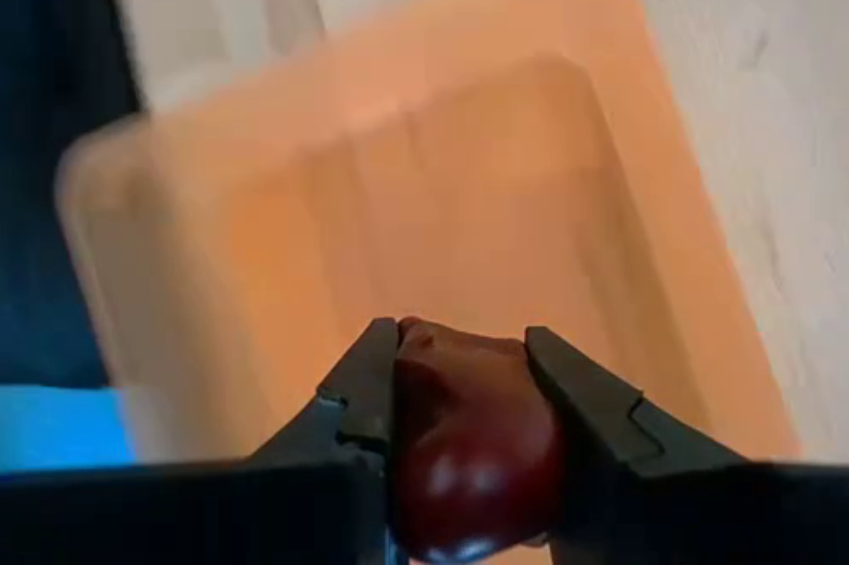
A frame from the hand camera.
**Quick one: depth of the dark red chili pepper near <466, 445>? Measure in inches. Answer in a sentence.**
Measured from the camera, the dark red chili pepper near <466, 445> is 3 inches away.

